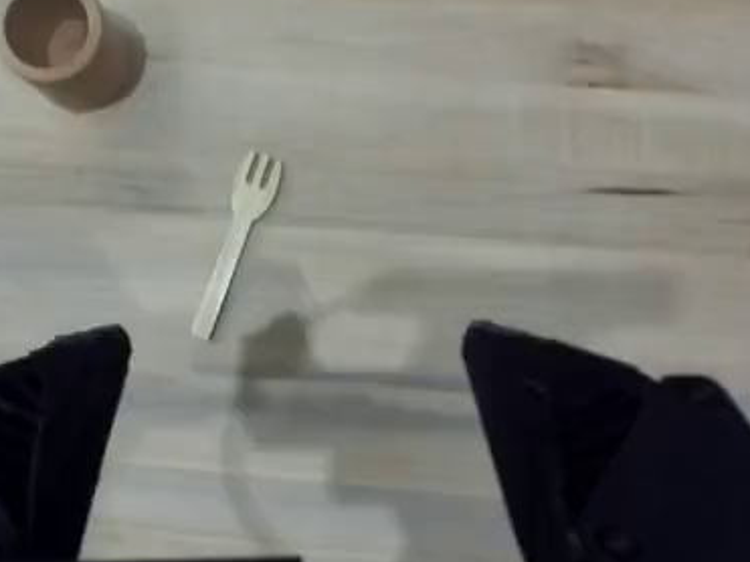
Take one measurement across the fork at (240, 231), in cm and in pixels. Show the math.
Actual size: about 11.1 cm
Edge pixels: (205, 337), (266, 153)
Size in the image = sqrt((266 - 205)^2 + (337 - 153)^2) = 194 px
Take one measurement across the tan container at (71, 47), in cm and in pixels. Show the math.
Actual size: about 5.1 cm
Edge pixels: (35, 84), (100, 7)
Size in the image = sqrt((100 - 35)^2 + (84 - 7)^2) = 101 px
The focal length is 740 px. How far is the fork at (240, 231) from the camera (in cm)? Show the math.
Depth = focal length * actual size / size in the image = 740 * 11.1 / 194 = 42.3 cm
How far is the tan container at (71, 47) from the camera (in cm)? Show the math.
Depth = focal length * actual size / size in the image = 740 * 5.1 / 101 = 37.4 cm
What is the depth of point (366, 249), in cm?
42.1
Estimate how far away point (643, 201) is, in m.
0.415
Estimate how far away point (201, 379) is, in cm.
42.4
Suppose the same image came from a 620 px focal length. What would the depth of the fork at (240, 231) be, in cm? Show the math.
Depth = focal length * actual size / size in the image = 620 * 11.1 / 194 = 35.5 cm
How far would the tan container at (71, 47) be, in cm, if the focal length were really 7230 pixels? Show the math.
Depth = focal length * actual size / size in the image = 7230 * 5.1 / 101 = 365.1 cm
